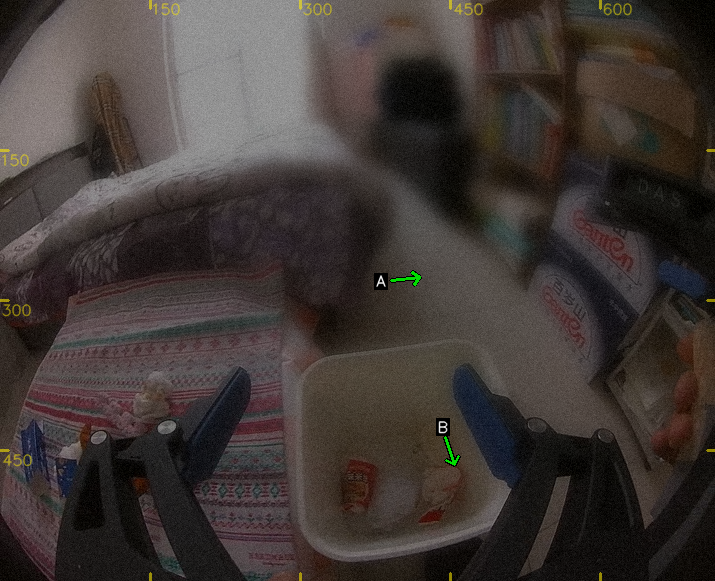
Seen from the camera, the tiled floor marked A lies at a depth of 858 mm.
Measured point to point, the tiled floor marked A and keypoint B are 589 mm apart.
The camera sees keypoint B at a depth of 380 mm.
